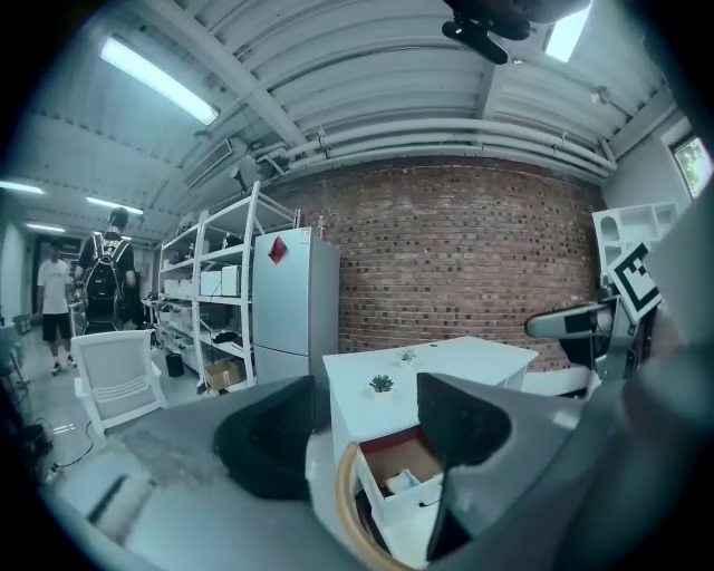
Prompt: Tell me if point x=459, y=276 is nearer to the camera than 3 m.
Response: yes

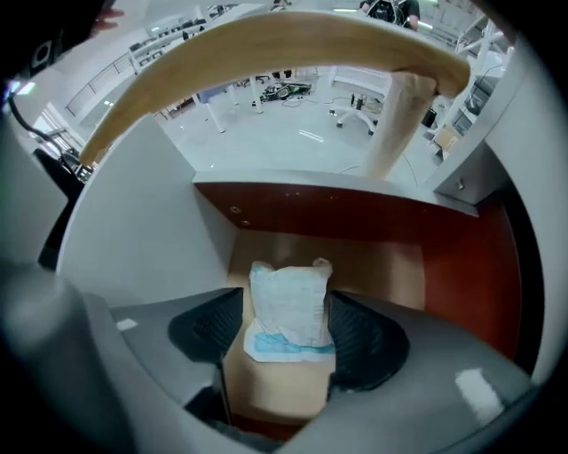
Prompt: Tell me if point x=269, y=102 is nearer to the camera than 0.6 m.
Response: no

